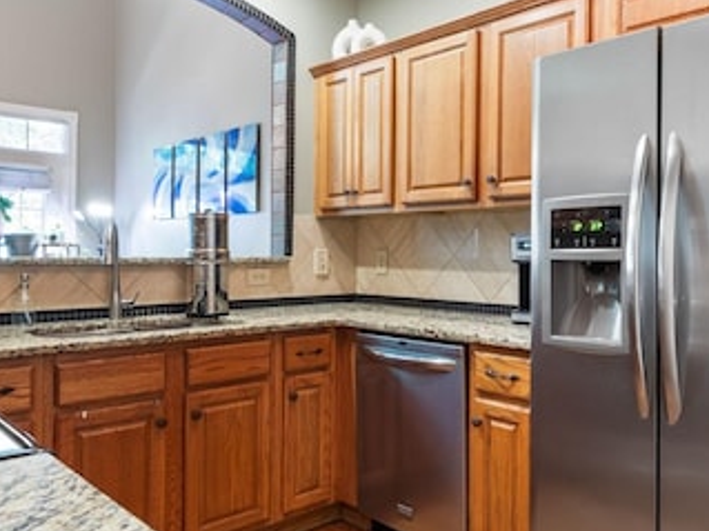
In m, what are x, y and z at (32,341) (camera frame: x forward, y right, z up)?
(2.23, -1.05, -0.25)

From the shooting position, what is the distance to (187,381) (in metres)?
2.41

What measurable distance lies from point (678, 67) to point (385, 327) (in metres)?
1.40

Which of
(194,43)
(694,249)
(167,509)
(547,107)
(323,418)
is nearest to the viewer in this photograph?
(694,249)

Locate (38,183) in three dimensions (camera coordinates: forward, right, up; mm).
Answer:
(6028, -2802, 736)

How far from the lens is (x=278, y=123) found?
136 inches

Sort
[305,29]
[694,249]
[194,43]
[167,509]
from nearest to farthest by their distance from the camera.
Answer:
1. [694,249]
2. [167,509]
3. [305,29]
4. [194,43]

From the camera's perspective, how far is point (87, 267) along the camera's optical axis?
277 cm

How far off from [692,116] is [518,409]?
104cm

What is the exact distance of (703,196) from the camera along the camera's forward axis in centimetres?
154

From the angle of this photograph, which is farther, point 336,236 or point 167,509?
point 336,236

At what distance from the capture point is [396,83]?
2.92 meters

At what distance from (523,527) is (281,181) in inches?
80.2

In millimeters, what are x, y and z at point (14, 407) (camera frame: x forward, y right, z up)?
(2071, -1032, -432)

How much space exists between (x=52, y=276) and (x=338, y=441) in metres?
1.34

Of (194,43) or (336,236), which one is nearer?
(336,236)

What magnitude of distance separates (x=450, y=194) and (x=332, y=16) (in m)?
1.46

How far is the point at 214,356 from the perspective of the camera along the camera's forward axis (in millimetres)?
2474

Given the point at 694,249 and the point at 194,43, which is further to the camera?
the point at 194,43

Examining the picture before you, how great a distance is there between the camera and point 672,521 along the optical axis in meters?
1.61

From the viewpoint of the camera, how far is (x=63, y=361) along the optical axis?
2.14 metres

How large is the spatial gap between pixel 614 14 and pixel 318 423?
1.91 metres

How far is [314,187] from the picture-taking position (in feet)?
11.3
